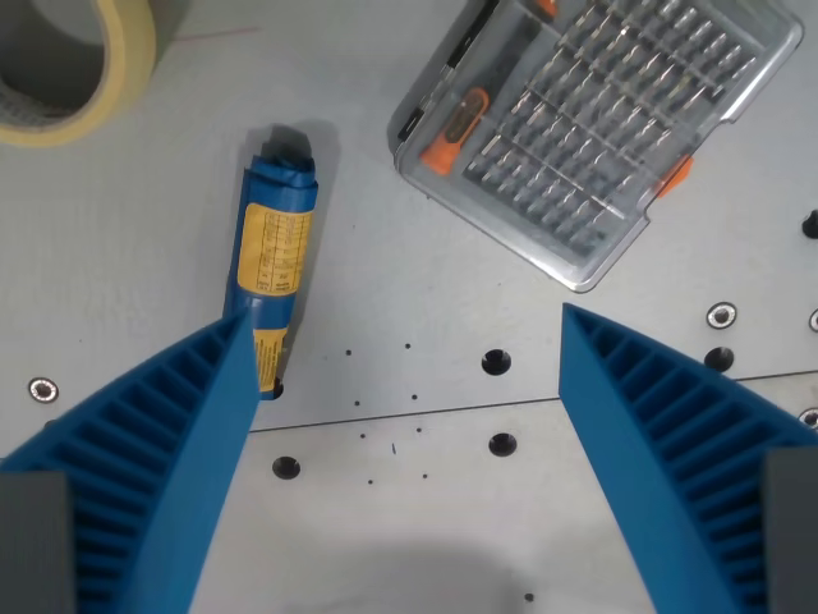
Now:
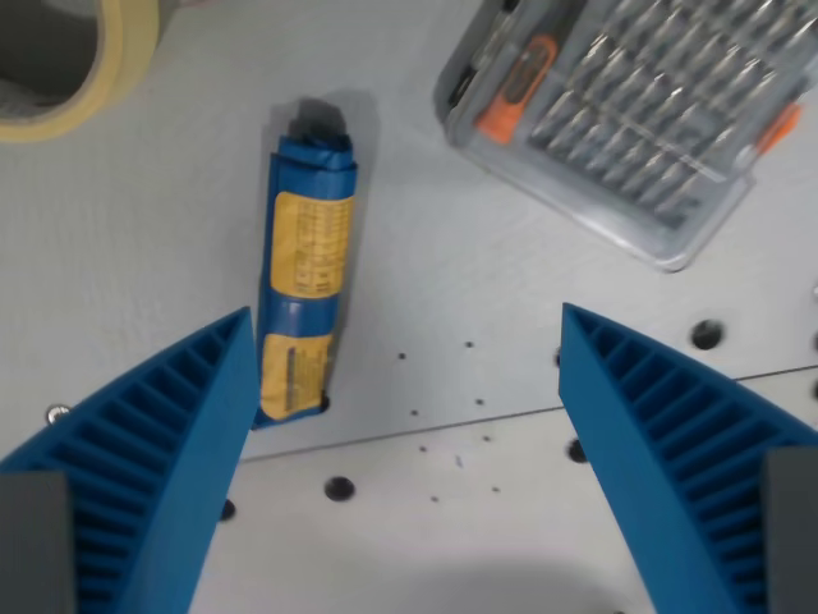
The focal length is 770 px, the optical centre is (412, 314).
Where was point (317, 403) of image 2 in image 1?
[271, 389]
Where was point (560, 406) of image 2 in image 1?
[485, 404]
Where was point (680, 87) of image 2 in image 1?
[591, 138]
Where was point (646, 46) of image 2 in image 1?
[565, 102]
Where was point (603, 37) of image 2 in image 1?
[528, 93]
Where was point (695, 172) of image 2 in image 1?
[603, 209]
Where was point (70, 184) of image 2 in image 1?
[66, 183]
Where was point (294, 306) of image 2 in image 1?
[256, 301]
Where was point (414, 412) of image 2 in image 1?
[357, 403]
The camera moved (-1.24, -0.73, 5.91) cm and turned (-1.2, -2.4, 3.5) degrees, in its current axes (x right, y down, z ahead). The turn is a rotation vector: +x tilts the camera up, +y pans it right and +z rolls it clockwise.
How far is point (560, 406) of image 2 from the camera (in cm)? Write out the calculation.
Same point in image 1: (485, 404)
Lens distortion: small
Without the rotation = (485, 404) rotated by (1.2, 2.4, -3.5) degrees = (522, 382)
Shift in x = 522 - 560 = -38 px
Pixels from centre = 522 - 412 = 110 px
Depth = (focal length × move right - pixels from centre × move ahead) / shift = (770 × (-1.24) - 110 × 5.91) / (-38) = (-954.8 - 650.1) / (-38) = -1604.9 / (-38) = 42.2 cm
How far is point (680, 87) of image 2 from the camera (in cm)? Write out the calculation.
Same point in image 1: (591, 138)
Lens distortion: small
Without the rotation = (591, 138) rotated by (1.2, 2.4, -3.5) degrees = (615, 107)
Shift in x = 615 - 680 = -65 px
Pixels from centre = 615 - 412 = 203 px
Depth = (focal length × move right - pixels from centre × move ahead) / shift = (770 × (-1.24) - 203 × 5.91) / (-65) = (-954.8 - 1199.73) / (-65) = -2154.53 / (-65) = 33.1 cm
